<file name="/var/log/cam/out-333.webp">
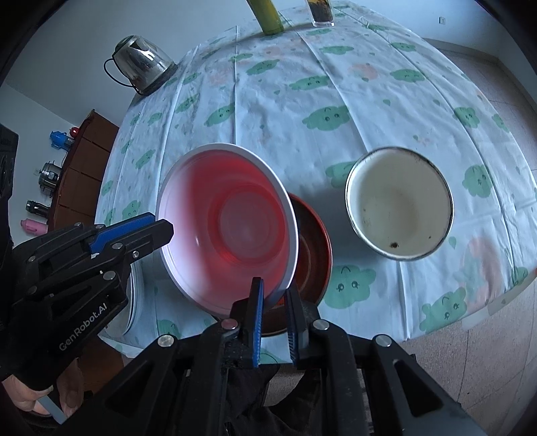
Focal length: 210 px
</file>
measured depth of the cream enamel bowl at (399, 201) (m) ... 0.19
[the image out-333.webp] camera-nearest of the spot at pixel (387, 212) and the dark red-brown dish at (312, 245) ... dark red-brown dish at (312, 245)
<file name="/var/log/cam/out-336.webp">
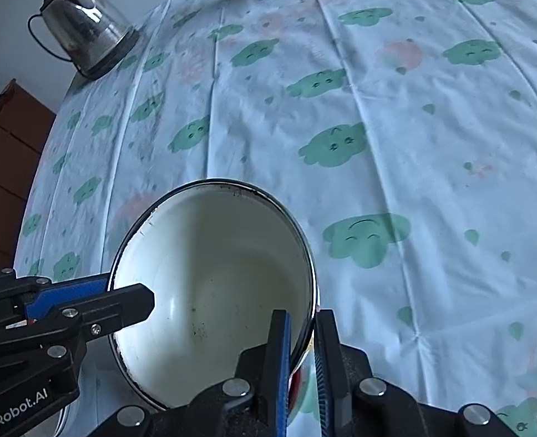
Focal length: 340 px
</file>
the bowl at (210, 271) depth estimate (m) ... 0.19
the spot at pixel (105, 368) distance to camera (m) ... 0.32
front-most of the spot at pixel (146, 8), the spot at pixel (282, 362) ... spot at pixel (282, 362)
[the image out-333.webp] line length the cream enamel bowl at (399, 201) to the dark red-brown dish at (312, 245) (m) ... 0.12
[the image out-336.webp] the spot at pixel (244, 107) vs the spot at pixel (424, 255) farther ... spot at pixel (244, 107)
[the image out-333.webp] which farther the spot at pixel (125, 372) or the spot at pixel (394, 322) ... spot at pixel (394, 322)
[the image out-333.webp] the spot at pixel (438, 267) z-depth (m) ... 0.16
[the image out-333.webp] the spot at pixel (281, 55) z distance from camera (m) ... 0.32
